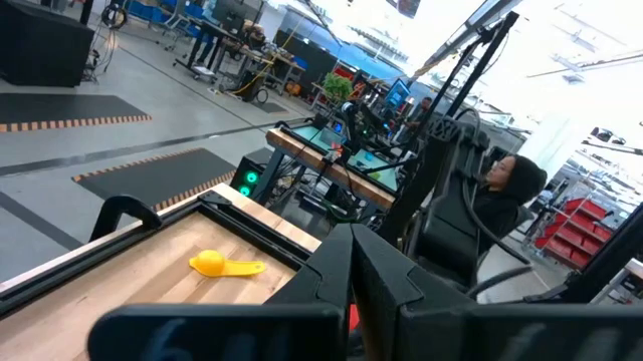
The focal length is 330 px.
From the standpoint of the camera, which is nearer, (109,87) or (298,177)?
(298,177)

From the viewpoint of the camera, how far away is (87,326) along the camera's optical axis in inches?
14.95

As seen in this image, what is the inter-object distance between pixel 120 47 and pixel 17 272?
4.800 meters

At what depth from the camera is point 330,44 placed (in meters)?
5.568

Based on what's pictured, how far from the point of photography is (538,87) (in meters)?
4.879

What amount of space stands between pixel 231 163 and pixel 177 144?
0.540 m

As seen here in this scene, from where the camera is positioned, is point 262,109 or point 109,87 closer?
point 109,87

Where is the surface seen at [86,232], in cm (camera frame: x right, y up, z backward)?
(-120.4, -24.9, -163.9)

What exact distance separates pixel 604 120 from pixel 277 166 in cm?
530.5

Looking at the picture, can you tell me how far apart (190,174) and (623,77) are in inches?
204.65

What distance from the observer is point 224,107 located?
5.040m

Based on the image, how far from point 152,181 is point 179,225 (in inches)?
77.27

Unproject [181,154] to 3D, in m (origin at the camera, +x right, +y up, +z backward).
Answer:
(-1.290, 0.258, -2.943)

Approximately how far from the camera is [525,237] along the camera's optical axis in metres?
5.838

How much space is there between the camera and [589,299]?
0.586 m

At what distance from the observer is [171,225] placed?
2.025 feet

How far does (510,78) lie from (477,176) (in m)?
5.551

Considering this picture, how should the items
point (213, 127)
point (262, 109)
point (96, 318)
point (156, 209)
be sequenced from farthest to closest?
1. point (262, 109)
2. point (213, 127)
3. point (156, 209)
4. point (96, 318)

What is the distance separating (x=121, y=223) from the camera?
569mm

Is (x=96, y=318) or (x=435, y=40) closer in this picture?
(x=96, y=318)

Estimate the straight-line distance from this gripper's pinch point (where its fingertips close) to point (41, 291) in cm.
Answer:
45.0

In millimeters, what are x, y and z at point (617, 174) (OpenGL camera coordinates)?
(4437, 126, -4861)

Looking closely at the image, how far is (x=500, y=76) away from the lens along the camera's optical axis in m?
5.035

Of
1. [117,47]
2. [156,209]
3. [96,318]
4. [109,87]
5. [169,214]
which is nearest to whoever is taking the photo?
[96,318]

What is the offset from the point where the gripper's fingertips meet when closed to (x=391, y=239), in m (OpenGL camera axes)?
(0.122, -0.090, -0.525)

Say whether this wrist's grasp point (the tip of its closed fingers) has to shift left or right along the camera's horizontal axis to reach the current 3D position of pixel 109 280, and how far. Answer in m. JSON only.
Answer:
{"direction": "left", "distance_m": 0.308}

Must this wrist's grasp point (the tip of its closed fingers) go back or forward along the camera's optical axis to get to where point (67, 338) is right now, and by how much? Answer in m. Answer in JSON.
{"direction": "forward", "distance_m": 0.249}
